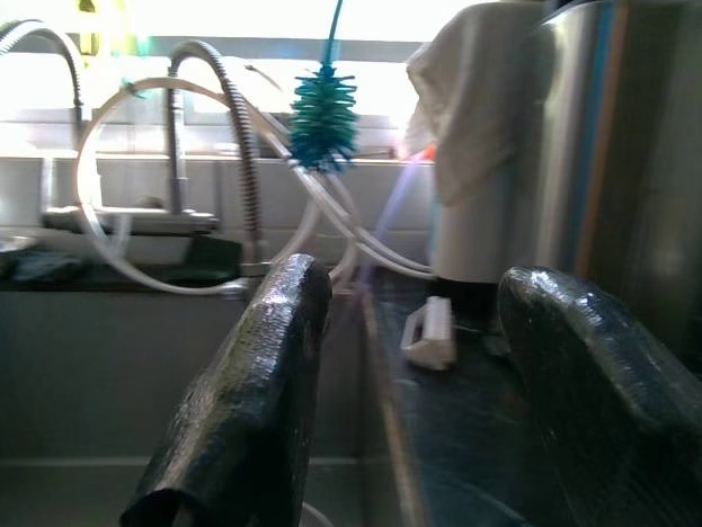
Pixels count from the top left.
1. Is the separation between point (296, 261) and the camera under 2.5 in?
no
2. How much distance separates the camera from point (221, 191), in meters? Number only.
0.491
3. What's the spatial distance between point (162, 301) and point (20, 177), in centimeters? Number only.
21.3
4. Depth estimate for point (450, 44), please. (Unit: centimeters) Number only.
35.7
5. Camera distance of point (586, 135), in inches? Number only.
10.5
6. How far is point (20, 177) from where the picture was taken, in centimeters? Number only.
48.8
